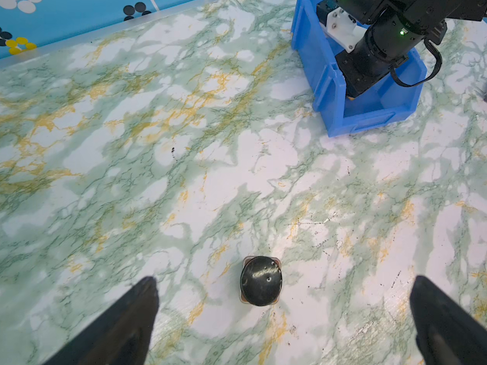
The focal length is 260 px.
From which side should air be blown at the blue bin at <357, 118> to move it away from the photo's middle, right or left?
left

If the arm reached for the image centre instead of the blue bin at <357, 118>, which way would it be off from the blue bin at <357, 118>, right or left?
left

